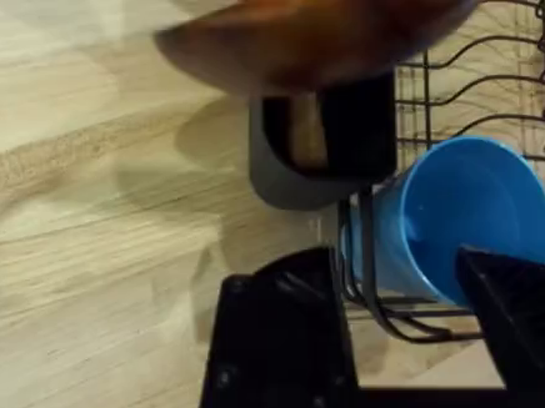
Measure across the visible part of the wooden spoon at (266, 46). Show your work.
Real span ≈ 4.3 cm
Edges: (159, 46), (426, 46)
Span in the image = 426 − 159 = 267 px
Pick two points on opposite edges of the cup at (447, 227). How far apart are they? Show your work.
Real span ≈ 8.3 cm
Edges: (375, 267), (537, 178)
Span in the image = √((537 − 375)² + (267 − 178)²) = 185 px
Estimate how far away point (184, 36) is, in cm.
6.8
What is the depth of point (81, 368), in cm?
25.4
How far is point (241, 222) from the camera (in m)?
0.291
